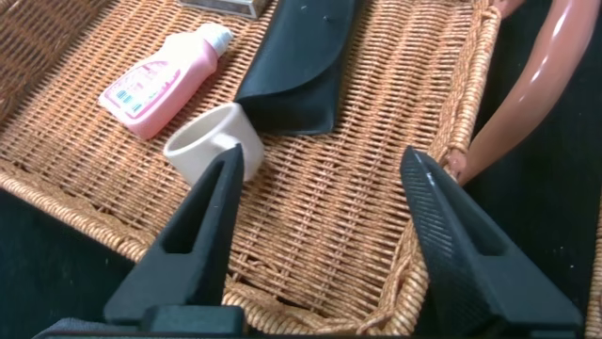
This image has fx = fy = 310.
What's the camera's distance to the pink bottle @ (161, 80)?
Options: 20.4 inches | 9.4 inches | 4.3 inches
9.4 inches
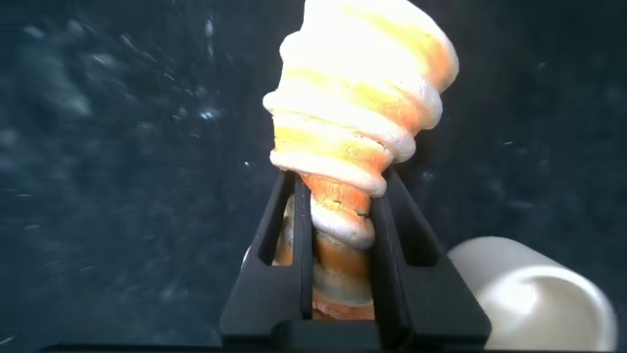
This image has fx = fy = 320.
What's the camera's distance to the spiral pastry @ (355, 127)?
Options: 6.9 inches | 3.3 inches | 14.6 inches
3.3 inches
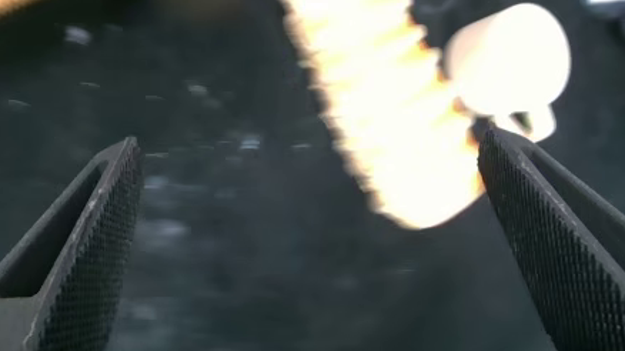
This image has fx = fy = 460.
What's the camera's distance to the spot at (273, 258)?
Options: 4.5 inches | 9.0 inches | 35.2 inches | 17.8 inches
9.0 inches
